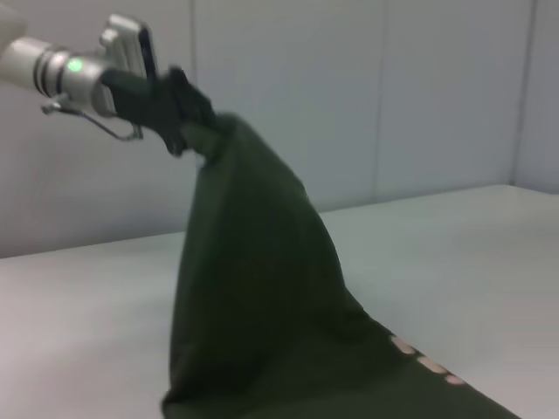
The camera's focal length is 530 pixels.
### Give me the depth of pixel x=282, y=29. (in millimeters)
Looks like 947mm.

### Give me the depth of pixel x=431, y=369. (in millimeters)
Looks like 492mm.

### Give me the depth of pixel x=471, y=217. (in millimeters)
Looks like 1014mm.

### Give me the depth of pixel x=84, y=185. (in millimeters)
Looks like 871mm.

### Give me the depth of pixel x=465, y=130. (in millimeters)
Looks like 1202mm.

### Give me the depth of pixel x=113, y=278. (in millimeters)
Looks like 732mm.

